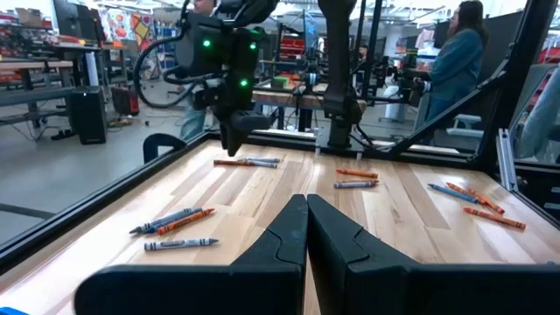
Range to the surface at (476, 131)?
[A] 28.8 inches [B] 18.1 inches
A
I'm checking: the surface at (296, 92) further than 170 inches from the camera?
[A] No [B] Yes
A
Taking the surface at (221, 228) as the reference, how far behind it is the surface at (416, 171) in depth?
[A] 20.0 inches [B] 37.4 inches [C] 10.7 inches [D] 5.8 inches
C
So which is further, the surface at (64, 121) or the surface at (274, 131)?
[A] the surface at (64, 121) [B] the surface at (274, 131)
A
